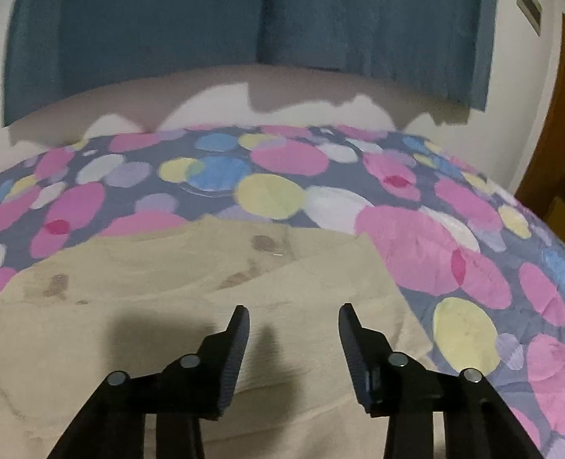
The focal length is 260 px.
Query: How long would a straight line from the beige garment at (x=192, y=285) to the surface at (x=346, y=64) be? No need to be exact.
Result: 62 centimetres
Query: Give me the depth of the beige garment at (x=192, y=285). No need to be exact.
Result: 24 centimetres
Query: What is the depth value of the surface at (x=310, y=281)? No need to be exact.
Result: 25 centimetres
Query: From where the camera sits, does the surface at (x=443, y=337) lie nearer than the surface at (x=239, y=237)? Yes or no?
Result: yes
